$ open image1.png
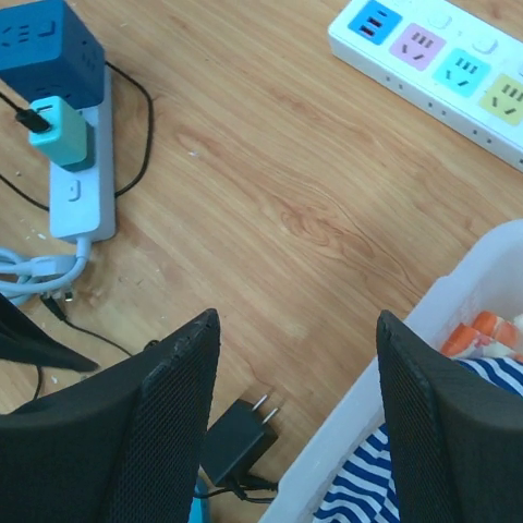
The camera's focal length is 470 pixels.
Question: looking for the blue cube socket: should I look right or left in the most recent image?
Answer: left

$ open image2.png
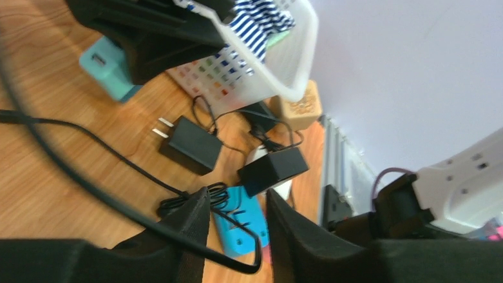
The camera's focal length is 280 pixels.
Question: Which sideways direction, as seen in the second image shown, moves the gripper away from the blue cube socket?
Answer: right

